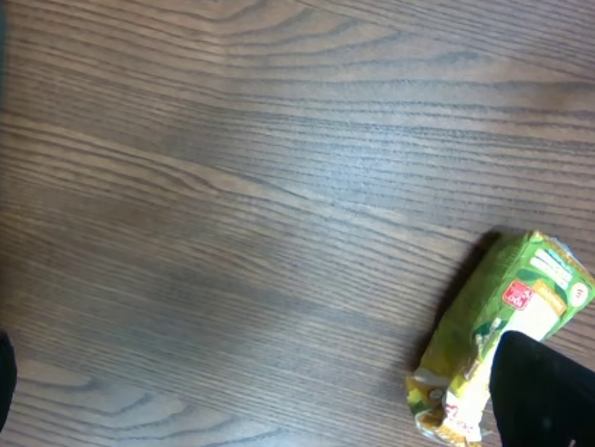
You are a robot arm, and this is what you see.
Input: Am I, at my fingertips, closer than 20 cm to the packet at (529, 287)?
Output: no
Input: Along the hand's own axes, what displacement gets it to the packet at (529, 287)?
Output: right by 16.6 cm, then down by 9.2 cm, then forward by 14.4 cm
